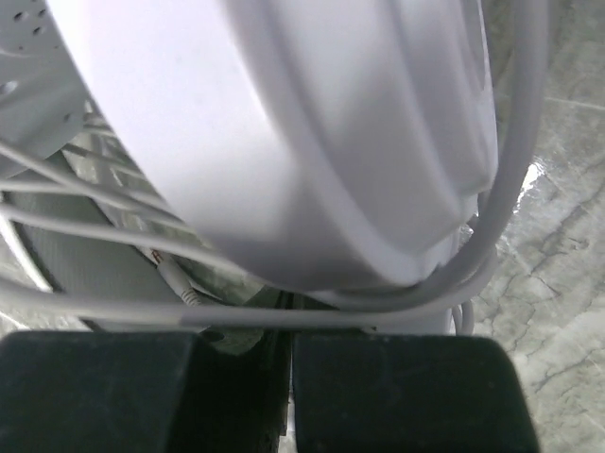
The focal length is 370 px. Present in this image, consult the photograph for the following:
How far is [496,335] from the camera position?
0.485 feet

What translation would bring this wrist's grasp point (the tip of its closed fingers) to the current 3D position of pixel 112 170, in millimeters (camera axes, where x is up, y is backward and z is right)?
(45, -29, -90)

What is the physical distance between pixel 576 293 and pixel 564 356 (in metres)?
0.030

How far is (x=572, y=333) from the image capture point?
0.447ft

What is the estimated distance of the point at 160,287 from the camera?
7.36 inches

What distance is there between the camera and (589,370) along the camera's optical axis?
0.462ft

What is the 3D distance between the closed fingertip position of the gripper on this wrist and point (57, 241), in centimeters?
10.2

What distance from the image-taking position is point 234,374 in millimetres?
46

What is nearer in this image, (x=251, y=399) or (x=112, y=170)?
(x=251, y=399)

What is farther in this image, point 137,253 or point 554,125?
point 137,253

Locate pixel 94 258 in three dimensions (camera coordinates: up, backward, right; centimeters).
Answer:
(-1.5, -16.6, -9.7)

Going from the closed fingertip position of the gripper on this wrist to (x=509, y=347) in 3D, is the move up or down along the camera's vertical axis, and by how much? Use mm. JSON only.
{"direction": "down", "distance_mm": 31}

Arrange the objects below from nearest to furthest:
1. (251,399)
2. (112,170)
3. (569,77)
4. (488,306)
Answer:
(251,399) → (569,77) → (488,306) → (112,170)

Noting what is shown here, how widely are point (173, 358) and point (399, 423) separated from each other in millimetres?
20

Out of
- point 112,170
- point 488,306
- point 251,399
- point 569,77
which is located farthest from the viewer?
point 112,170

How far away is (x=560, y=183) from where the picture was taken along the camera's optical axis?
0.376ft

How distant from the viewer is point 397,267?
0.202ft

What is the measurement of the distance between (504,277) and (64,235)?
179mm

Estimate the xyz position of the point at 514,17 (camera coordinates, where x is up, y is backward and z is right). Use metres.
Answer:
(0.055, -0.098, 0.055)

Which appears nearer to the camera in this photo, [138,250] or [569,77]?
[569,77]

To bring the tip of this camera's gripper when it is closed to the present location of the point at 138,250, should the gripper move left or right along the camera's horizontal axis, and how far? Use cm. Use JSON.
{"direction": "left", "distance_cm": 8.2}

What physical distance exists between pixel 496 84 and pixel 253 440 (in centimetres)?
11.1

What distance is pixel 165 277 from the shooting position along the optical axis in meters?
0.190

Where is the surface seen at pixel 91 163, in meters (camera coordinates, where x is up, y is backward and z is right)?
(0.030, -0.179, -0.106)

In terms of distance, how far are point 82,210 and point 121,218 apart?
24 mm

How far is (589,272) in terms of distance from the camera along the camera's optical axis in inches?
4.89
